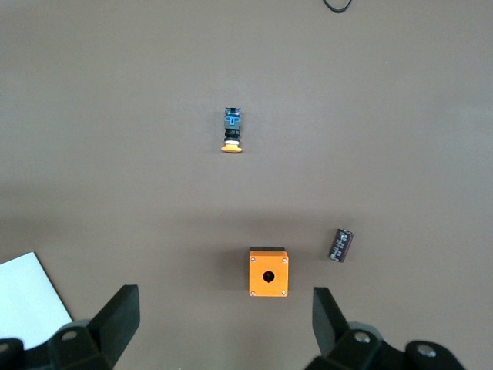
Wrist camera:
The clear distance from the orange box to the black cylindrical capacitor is 3.6 inches.
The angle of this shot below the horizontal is 84°.
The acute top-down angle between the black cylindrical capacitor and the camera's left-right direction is 71°.
